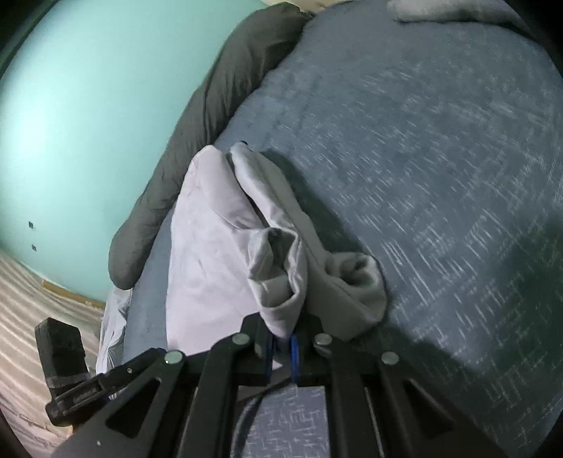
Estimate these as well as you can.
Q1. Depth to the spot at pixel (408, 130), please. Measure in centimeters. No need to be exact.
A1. It's about 15 cm away.

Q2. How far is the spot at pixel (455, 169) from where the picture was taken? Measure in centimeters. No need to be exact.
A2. That's 10 cm.

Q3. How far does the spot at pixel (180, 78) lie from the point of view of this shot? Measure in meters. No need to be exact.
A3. Maybe 0.75 m.

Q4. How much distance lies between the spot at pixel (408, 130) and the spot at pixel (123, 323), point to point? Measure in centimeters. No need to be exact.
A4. 148 cm

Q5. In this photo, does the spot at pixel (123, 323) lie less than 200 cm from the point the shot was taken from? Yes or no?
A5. Yes

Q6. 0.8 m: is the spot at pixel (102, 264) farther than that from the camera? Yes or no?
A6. Yes

